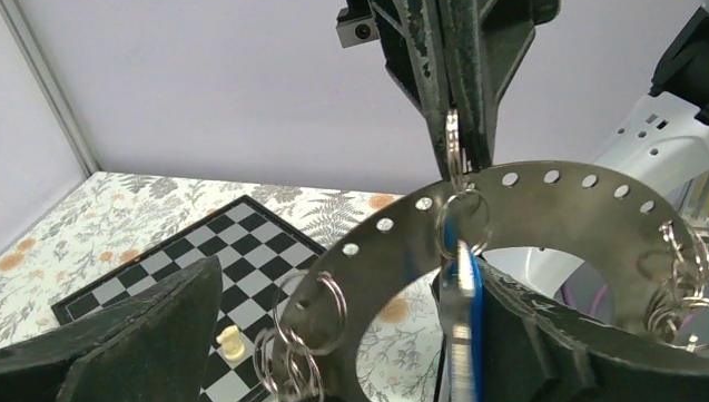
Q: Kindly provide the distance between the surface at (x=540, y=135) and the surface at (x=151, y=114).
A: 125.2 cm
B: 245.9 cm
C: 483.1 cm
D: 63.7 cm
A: D
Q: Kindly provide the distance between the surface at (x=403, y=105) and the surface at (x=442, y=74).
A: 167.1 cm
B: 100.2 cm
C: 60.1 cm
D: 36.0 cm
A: C
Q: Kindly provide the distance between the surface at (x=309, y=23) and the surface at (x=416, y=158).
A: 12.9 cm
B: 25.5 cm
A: B
